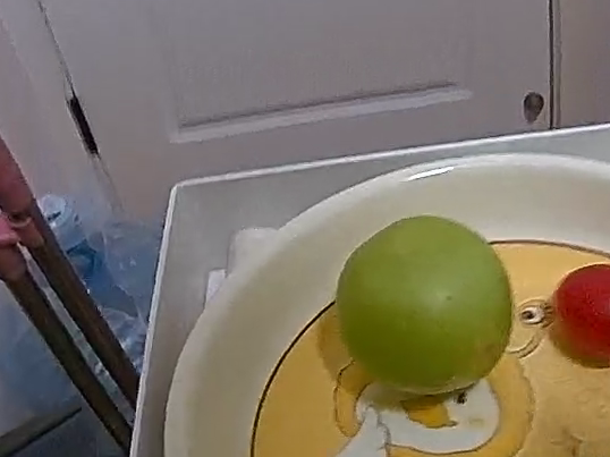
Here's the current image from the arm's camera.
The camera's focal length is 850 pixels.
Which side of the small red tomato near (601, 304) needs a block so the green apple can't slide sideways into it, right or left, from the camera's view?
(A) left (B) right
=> (A)
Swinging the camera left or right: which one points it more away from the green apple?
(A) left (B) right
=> (A)
